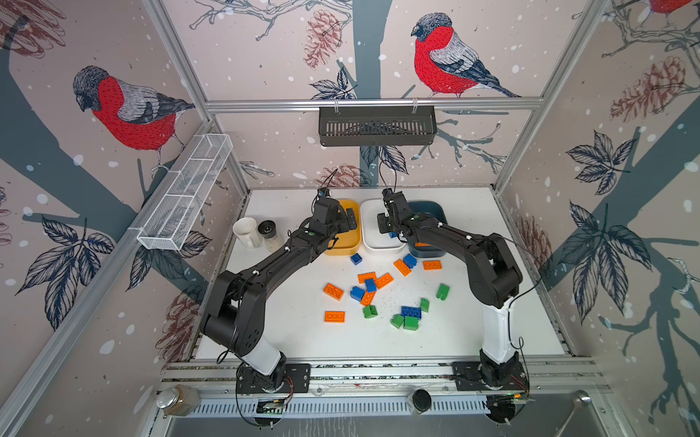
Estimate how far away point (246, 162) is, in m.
1.163
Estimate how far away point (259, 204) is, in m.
1.178
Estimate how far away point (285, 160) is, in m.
1.159
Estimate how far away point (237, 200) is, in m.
1.241
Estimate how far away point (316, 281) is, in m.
0.937
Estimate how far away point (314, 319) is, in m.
0.861
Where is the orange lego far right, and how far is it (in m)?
(427, 265), 0.972 m
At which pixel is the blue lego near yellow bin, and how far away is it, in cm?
(356, 258), 97.9 cm
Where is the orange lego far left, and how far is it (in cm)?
(333, 291), 90.5 cm
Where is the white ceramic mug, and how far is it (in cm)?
(246, 228), 101.3 cm
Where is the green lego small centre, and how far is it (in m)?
(424, 303), 0.860 m
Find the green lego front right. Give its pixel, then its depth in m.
(412, 322), 0.836 m
